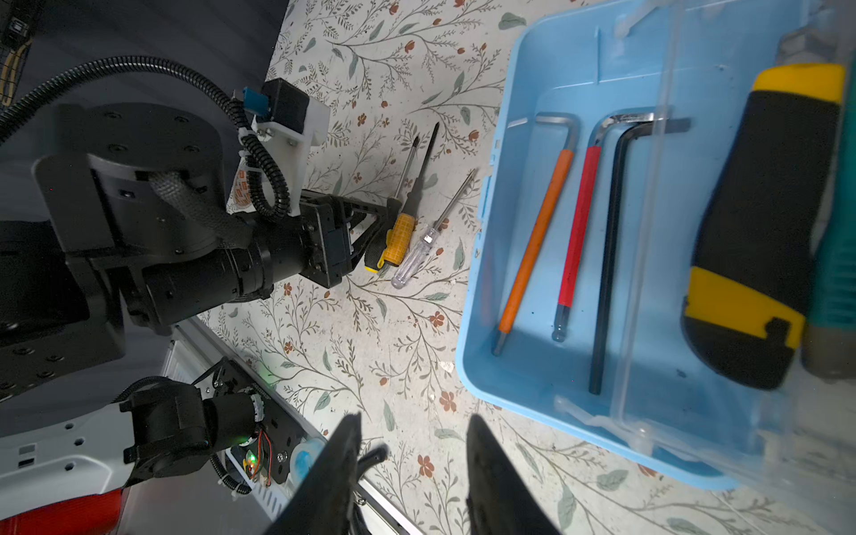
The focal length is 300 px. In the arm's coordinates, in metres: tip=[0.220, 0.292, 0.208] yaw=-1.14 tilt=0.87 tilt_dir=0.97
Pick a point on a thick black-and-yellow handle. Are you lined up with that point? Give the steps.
Thick black-and-yellow handle: pixel (759, 232)
Going straight down, the gripper lands at: (527, 374)
Offset right in the image ≈ 0.123 m
Offset up in the image ≈ 0.069 m
Image right, in the arm's axes = (cos(yaw), sin(yaw)) = (cos(-1.14), sin(-1.14)) = (0.418, -0.909)
Image up, in the arm's axes = (-sin(yaw), cos(yaw)) = (0.909, 0.418)
Move = offset right × image right + offset up × image up = 0.123 × (0.418, -0.909) + 0.069 × (0.909, 0.418) = (0.114, -0.083) m
New position = tip + move = (0.220, 0.292) + (0.114, -0.083) = (0.334, 0.209) m
Length of the move = √(0.114² + (-0.083)²) = 0.141 m
Lined up (within 0.02 m)? 0.141 ≥ 0.02, so no
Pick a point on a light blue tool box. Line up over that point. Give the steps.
Light blue tool box: pixel (477, 297)
Going straight down, the gripper lands at: (527, 374)
Offset right in the image ≈ -0.020 m
Offset up in the image ≈ 0.055 m
Image right, in the arm's axes = (cos(yaw), sin(yaw)) = (cos(-1.14), sin(-1.14)) = (0.418, -0.909)
Image up, in the arm's axes = (-sin(yaw), cos(yaw)) = (0.909, 0.418)
Move = offset right × image right + offset up × image up = -0.020 × (0.418, -0.909) + 0.055 × (0.909, 0.418) = (0.042, 0.041) m
New position = tip + move = (0.220, 0.292) + (0.042, 0.041) = (0.262, 0.333) m
Length of the move = √(0.042² + 0.041²) = 0.059 m
Lined up before moving (within 0.02 m)? 0.059 ≥ 0.02, so no
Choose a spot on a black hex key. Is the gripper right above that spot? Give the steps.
Black hex key: pixel (607, 259)
Going straight down, the gripper lands at: (527, 374)
Offset right in the image ≈ 0.068 m
Offset up in the image ≈ 0.084 m
Image right, in the arm's axes = (cos(yaw), sin(yaw)) = (cos(-1.14), sin(-1.14)) = (0.418, -0.909)
Image up, in the arm's axes = (-sin(yaw), cos(yaw)) = (0.909, 0.418)
Move = offset right × image right + offset up × image up = 0.068 × (0.418, -0.909) + 0.084 × (0.909, 0.418) = (0.105, -0.027) m
New position = tip + move = (0.220, 0.292) + (0.105, -0.027) = (0.325, 0.265) m
Length of the move = √(0.105² + (-0.027)²) = 0.108 m
Lined up (within 0.02 m)? 0.108 ≥ 0.02, so no
